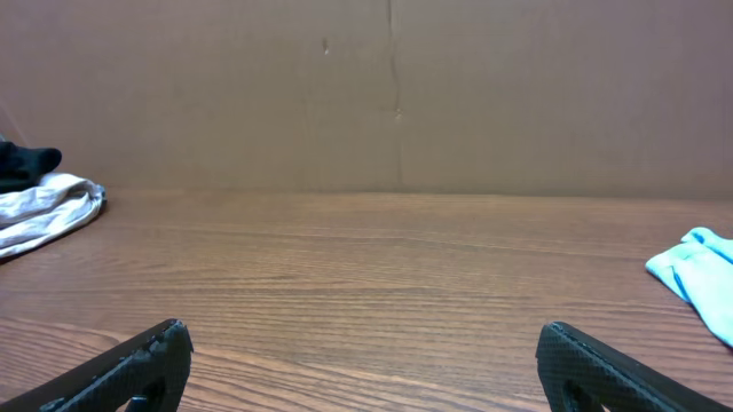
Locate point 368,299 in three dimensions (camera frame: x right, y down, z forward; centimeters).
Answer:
(0.5, 10.2, 39.8)

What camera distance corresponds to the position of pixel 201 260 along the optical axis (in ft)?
1.63

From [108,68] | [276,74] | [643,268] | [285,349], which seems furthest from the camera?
[108,68]

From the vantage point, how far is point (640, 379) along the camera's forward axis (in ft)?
0.21

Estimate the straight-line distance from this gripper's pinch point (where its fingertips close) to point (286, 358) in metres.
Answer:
0.27

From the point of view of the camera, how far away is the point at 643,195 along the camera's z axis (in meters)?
0.56

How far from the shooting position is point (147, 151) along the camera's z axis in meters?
0.73

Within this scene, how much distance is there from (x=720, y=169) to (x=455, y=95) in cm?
39.0

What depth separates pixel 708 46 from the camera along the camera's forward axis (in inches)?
18.27

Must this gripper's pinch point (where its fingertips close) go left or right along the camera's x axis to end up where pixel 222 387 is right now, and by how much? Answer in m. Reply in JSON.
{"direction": "left", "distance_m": 0.118}

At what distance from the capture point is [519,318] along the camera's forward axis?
0.35m

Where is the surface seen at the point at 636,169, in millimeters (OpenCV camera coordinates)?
(408, -51, 550)

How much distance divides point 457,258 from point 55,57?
2.585 feet

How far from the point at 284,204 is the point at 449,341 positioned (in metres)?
0.40

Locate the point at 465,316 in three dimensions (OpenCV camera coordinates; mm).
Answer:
(100, 110, 363)

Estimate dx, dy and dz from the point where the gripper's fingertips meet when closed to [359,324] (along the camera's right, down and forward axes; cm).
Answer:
(-0.4, 8.3, 27.0)

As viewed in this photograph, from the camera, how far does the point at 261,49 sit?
583mm

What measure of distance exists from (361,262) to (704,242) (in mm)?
392

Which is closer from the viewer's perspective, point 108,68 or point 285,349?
point 285,349

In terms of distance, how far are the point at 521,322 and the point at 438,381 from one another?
0.352ft

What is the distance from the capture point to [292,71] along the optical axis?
589 mm

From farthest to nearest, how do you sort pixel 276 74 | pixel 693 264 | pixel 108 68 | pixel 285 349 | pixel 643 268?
pixel 108 68 → pixel 276 74 → pixel 643 268 → pixel 693 264 → pixel 285 349

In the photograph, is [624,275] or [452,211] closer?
[624,275]

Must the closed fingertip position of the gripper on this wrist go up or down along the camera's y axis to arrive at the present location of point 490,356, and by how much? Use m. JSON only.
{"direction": "down", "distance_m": 0.095}

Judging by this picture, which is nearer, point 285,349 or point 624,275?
point 285,349

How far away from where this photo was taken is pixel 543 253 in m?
0.45

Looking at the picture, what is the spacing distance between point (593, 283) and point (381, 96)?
38.1 cm
